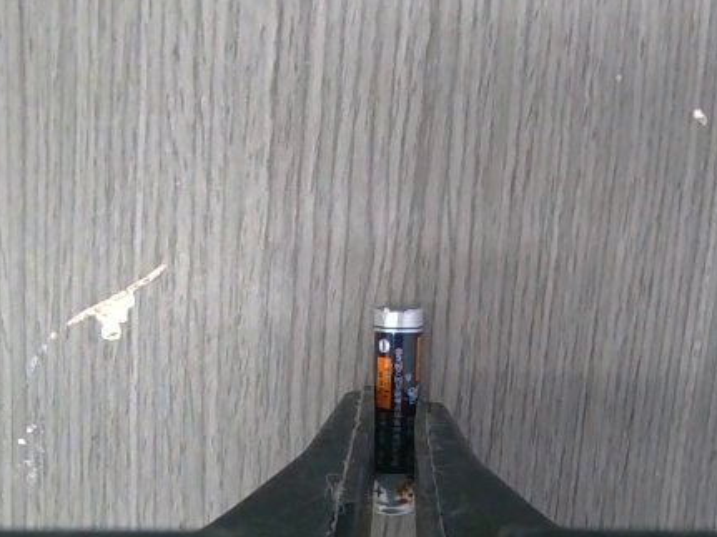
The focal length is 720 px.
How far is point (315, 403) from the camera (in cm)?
15.3
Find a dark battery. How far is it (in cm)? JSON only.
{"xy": [396, 320], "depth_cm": 14.6}
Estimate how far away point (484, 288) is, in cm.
15.0
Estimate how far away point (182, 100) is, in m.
0.144
